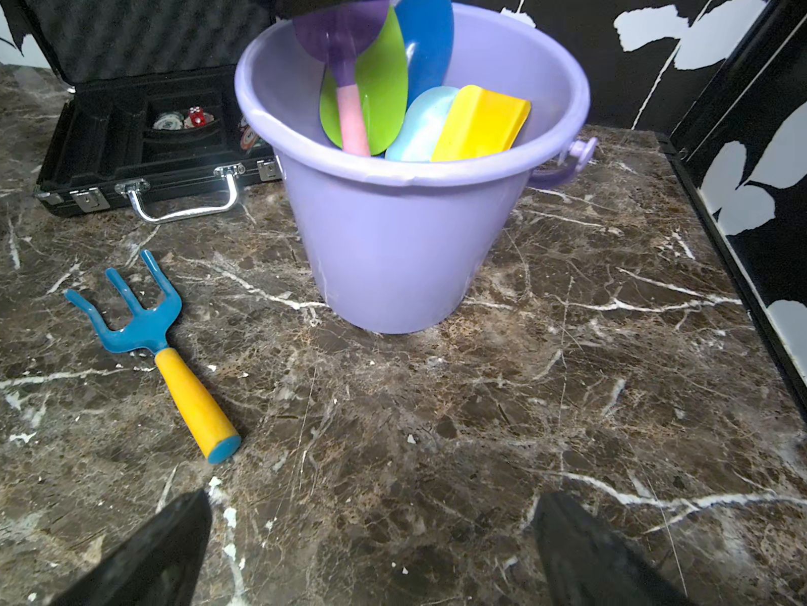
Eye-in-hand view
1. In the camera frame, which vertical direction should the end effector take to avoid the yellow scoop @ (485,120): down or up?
Down
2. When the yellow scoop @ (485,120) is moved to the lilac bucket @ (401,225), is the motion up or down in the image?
Down
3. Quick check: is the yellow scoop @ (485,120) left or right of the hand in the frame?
Right
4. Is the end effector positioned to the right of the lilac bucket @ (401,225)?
No
